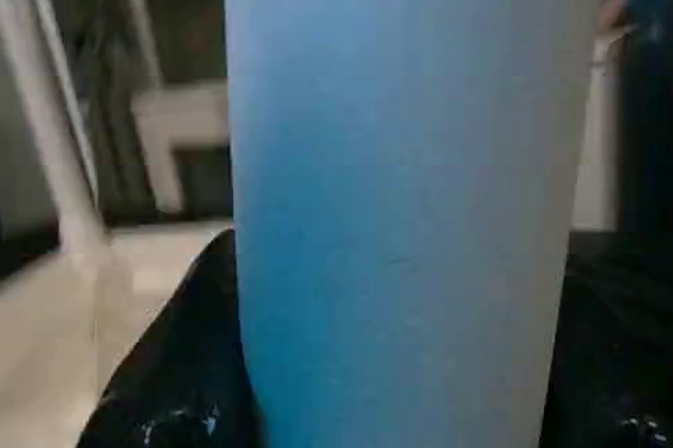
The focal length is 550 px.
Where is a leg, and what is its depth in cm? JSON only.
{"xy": [411, 194], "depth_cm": 5.7}
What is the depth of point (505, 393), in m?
0.07
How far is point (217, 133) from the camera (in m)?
0.89
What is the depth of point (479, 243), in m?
0.06
